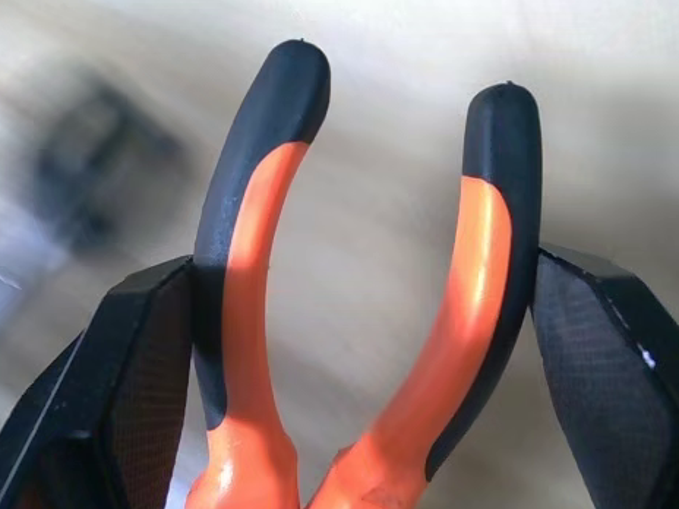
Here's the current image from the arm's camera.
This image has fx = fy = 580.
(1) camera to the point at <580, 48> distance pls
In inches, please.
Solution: 6.3
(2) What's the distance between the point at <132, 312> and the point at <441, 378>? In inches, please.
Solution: 1.8
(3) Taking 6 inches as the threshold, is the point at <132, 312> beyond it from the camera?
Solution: No
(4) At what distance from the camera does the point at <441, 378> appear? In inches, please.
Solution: 3.5
